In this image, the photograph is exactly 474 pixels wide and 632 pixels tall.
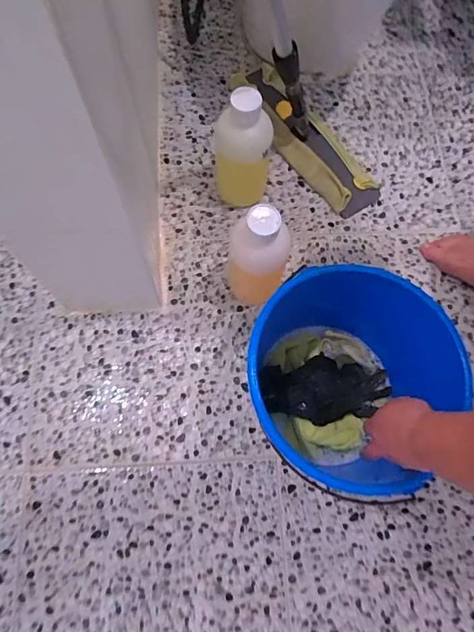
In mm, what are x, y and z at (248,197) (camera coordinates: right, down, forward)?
(23, -231, 866)

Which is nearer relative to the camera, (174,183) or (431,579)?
(431,579)

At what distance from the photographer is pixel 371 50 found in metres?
0.988

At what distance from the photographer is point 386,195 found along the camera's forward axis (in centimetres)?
87.9

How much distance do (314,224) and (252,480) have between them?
479mm

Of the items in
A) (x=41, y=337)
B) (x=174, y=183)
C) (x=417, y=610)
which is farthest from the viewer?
(x=174, y=183)

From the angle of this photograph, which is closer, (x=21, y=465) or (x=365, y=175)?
(x=21, y=465)

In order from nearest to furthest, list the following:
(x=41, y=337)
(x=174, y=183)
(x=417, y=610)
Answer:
(x=417, y=610)
(x=41, y=337)
(x=174, y=183)

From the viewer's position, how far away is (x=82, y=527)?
2.218 feet

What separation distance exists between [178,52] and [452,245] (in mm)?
703

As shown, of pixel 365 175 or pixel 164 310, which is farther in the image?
pixel 365 175

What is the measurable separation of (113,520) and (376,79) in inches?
39.25

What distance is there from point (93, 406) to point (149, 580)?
0.276 metres

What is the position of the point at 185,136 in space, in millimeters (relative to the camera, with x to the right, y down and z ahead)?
(-105, -367, 905)

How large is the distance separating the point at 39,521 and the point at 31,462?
3.48 inches

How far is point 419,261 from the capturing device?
82.7 centimetres

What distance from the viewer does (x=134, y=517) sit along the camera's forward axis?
2.241 ft

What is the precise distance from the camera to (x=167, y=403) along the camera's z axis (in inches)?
29.10

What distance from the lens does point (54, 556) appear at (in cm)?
66.3

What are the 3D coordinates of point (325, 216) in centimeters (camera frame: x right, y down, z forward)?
(17.2, -19.3, 86.2)

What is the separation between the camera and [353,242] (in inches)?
32.99

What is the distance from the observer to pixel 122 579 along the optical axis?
65.4cm

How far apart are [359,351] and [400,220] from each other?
308 millimetres
